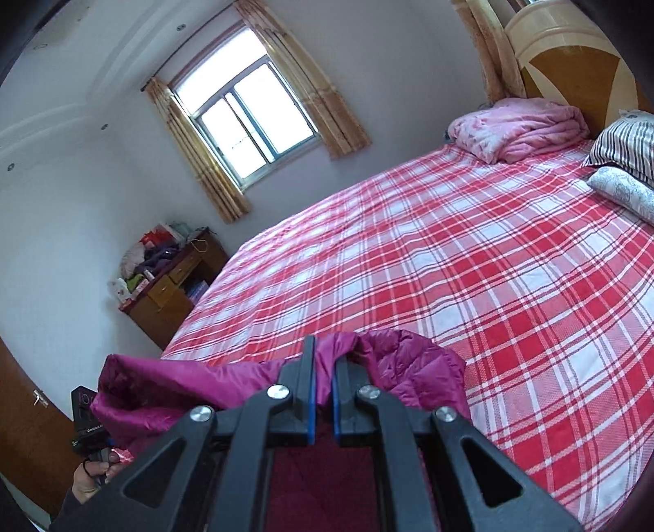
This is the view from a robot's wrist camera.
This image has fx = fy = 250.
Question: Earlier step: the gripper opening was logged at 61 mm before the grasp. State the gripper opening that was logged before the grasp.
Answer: The gripper opening was logged at 61 mm.

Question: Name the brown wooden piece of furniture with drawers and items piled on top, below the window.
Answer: A desk

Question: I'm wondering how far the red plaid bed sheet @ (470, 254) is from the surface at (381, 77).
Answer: Around 1.899 m.

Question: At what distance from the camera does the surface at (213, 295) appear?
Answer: Looks like 1.093 m.

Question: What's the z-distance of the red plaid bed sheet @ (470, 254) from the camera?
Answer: 0.413 m from the camera.

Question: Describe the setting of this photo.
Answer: It is a bedroom.

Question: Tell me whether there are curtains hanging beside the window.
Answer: Yes, curtains hang on both sides of the window.

